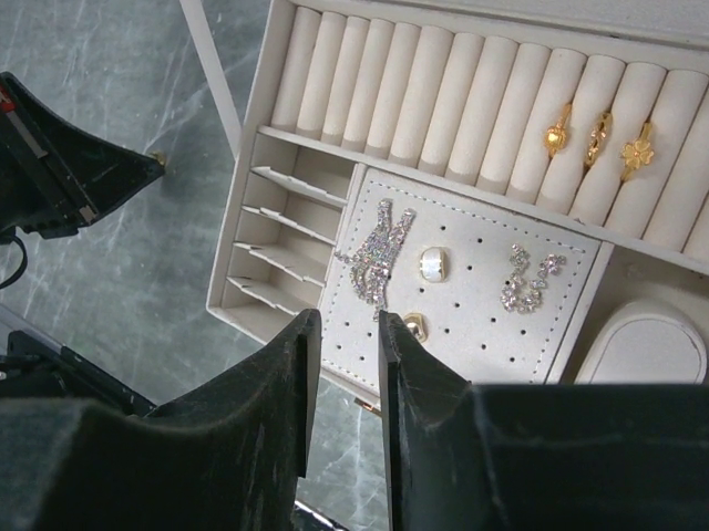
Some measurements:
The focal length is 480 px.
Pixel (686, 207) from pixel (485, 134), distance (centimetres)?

It's about 7.8 cm.

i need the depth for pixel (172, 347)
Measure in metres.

That's 0.410 m.

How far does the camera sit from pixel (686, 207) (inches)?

It's 6.4 in away.

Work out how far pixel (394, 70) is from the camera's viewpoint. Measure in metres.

Looks like 0.213 m.

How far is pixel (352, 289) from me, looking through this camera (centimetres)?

Close to 22.1 cm.

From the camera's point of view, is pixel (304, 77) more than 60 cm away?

No

